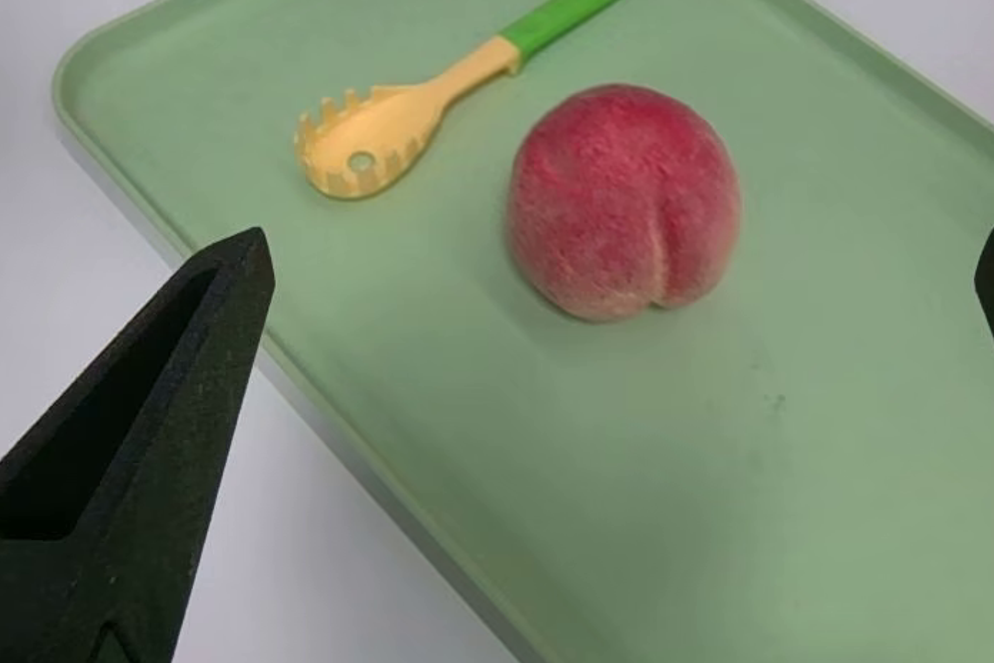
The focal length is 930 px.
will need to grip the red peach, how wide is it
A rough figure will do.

approximately 70 mm

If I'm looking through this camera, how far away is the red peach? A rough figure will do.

approximately 260 mm

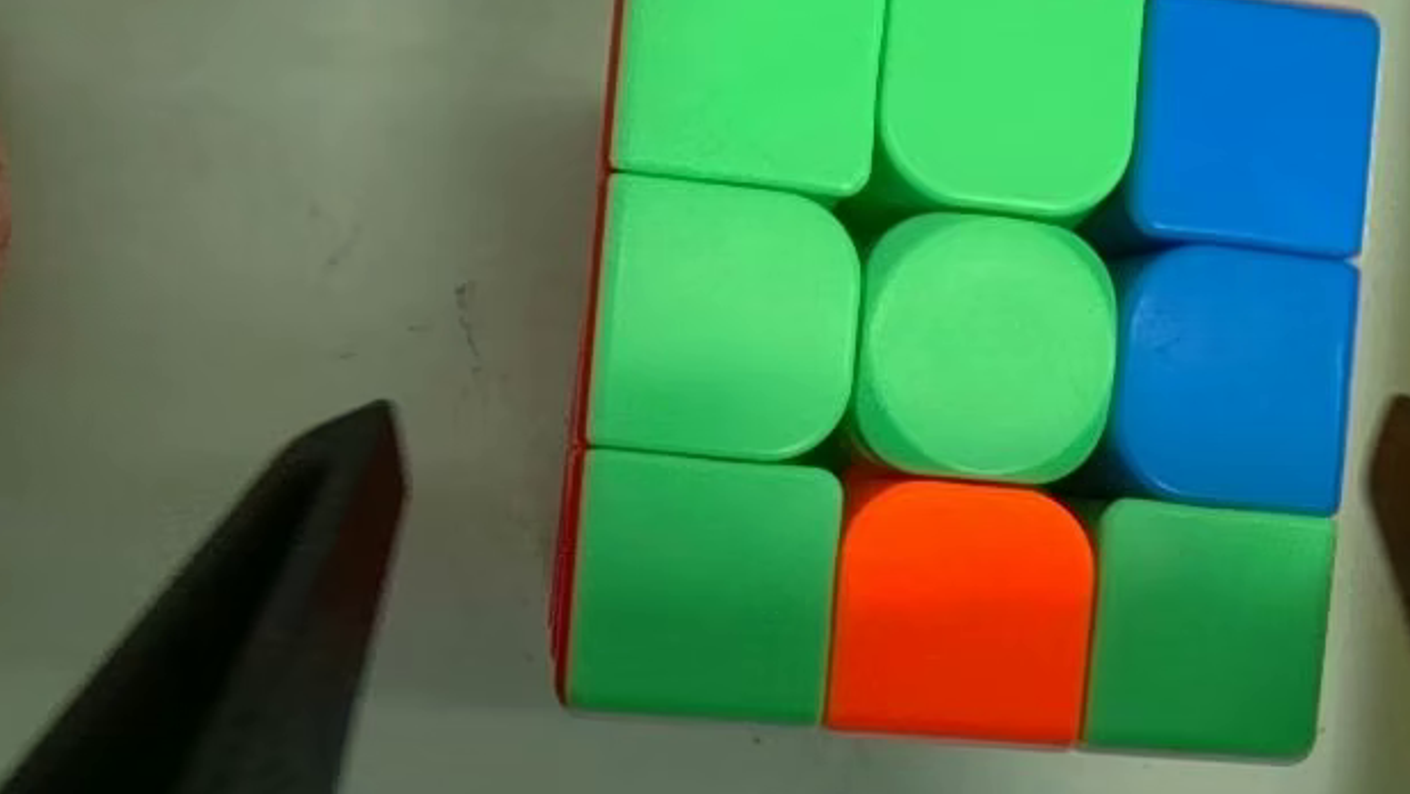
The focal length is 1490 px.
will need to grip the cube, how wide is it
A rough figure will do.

approximately 18 mm

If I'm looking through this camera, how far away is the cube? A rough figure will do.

approximately 103 mm

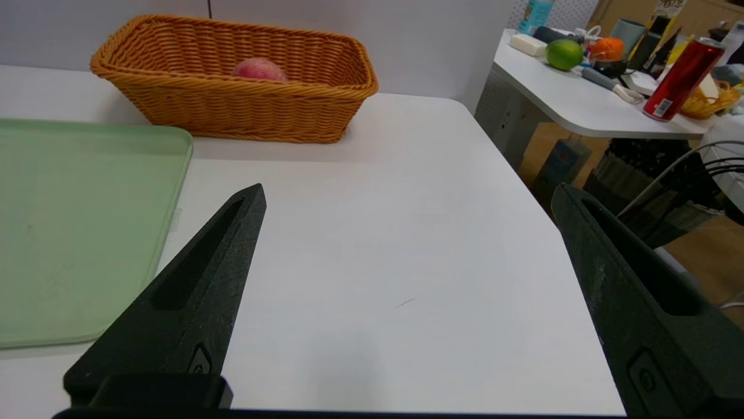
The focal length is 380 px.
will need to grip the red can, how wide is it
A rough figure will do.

approximately 58 mm

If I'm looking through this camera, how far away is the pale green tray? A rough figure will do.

approximately 321 mm

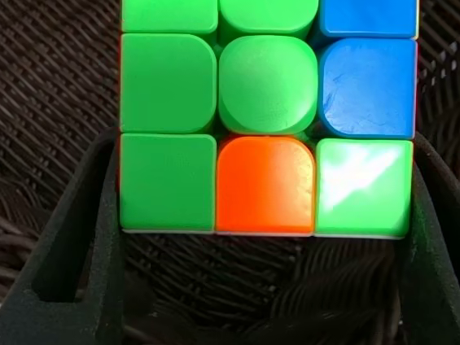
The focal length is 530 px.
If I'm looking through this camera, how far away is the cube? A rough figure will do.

approximately 109 mm

